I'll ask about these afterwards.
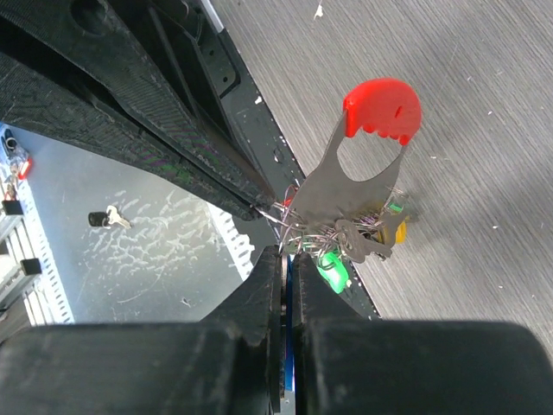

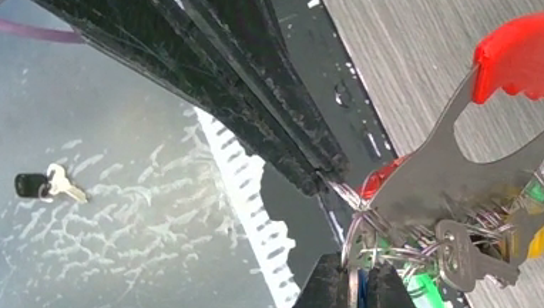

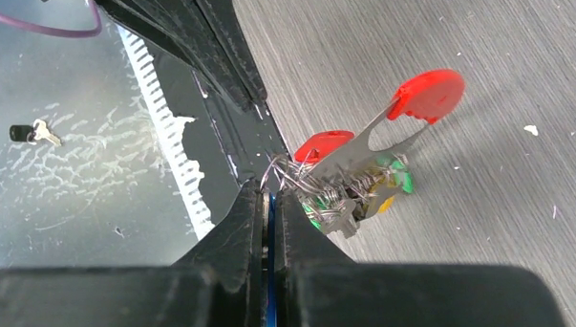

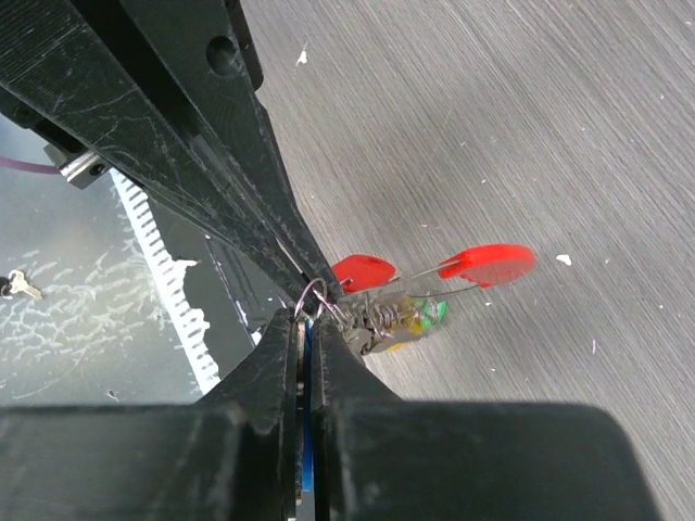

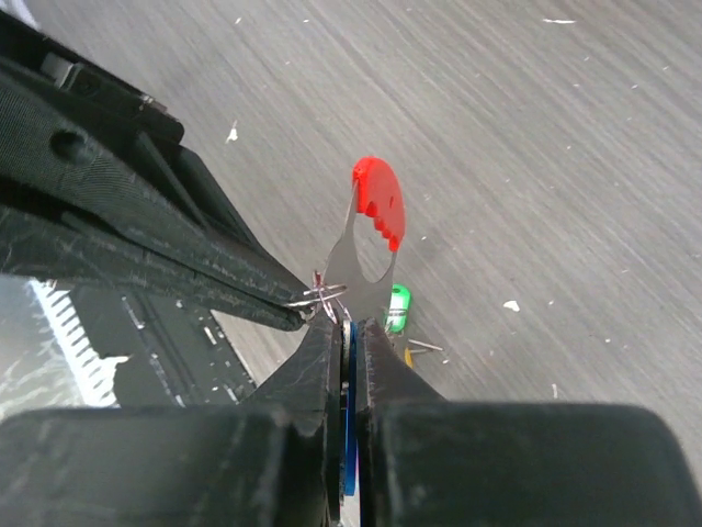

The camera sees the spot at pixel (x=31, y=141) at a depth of 11.1 centimetres.
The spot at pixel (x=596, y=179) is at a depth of 34.9 centimetres.
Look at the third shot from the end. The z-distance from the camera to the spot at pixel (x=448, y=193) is 34.7 centimetres.
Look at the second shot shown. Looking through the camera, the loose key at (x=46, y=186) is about 57.1 centimetres away.
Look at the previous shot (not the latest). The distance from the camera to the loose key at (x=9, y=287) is 49.1 centimetres.
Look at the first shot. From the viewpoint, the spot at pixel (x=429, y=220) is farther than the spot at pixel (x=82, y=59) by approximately 22.9 centimetres.
